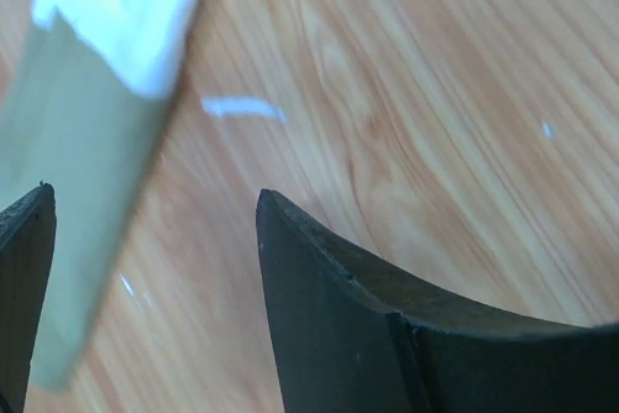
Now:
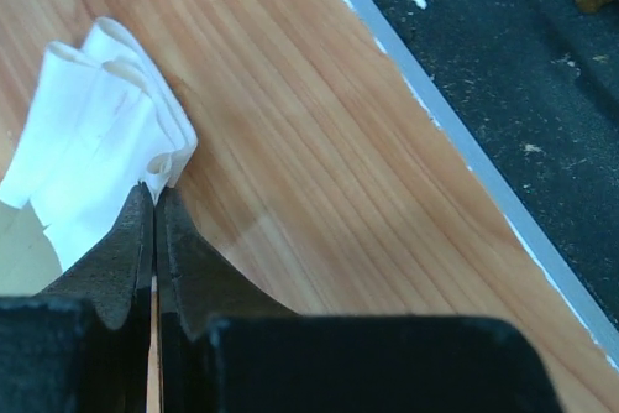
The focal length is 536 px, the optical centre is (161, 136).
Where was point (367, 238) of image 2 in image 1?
[505, 2]
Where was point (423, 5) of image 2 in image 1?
out of view
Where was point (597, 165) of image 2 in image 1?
out of view
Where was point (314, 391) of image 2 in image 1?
on the gripper
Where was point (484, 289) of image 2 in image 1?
out of view
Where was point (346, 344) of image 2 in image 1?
on the gripper
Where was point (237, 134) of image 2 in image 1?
out of view
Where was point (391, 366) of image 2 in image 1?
on the gripper
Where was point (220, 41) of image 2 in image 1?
out of view
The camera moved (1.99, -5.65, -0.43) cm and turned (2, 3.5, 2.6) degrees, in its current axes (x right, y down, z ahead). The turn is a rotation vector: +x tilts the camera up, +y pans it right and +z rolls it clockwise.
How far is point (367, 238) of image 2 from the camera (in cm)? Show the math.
In image 1: (505, 2)
Lens distortion: small
With the camera's turn undone = (505, 2) rotated by (-2, -3.5, -2.6) degrees = (452, 12)
Parallax in y = 12 - 238 = -226 px
Pixels from centre = 12 - 136 = -124 px
Depth = (focal length · move down - pixels from centre · move ahead) / parallax = (536 · (-5.65) - (-124) · (-0.43)) / (-226) = (-3028.4 - 53.32) / (-226) = -3081.72 / (-226) = 13.6 cm
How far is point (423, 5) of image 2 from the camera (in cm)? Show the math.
In image 1: out of view, so can't triangulate
Depth by eye ≈ 13.5 cm
